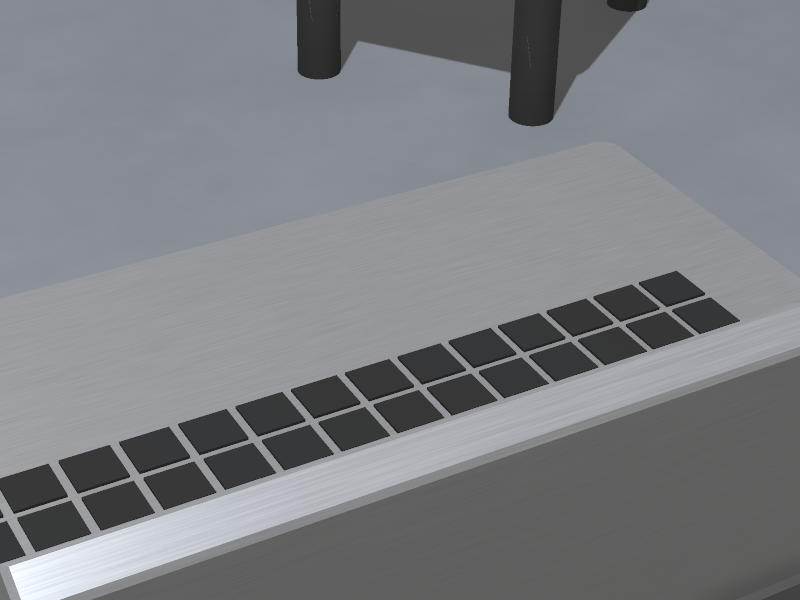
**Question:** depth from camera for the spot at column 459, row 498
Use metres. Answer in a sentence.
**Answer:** The depth at the spot at column 459, row 498 is 0.248 metres.

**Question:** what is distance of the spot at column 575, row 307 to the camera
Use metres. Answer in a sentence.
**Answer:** The spot at column 575, row 307 appears at a camera distance of 0.585 metres.

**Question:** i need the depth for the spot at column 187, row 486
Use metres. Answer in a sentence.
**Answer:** The spot at column 187, row 486 lies at roughly 0.503 metres from the camera.

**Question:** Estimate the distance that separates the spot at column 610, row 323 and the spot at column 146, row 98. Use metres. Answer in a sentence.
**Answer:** Going straight from the spot at column 610, row 323 to the spot at column 146, row 98 covers 0.256 metres.

